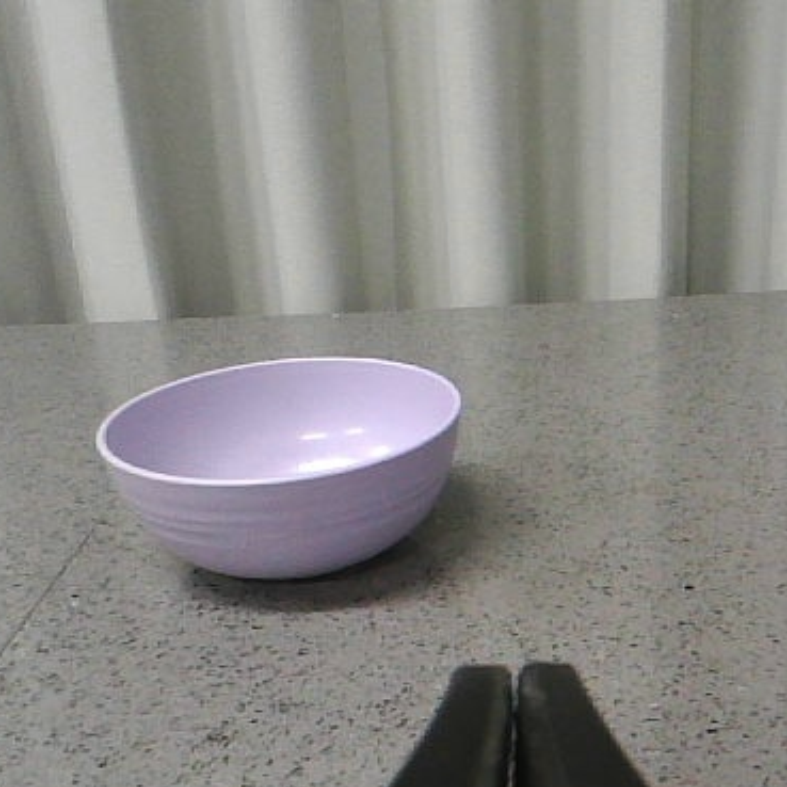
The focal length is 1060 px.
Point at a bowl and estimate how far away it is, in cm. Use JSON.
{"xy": [293, 438], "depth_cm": 45.5}
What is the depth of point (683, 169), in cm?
75.5
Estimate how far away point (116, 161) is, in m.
0.719
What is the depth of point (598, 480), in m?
0.470
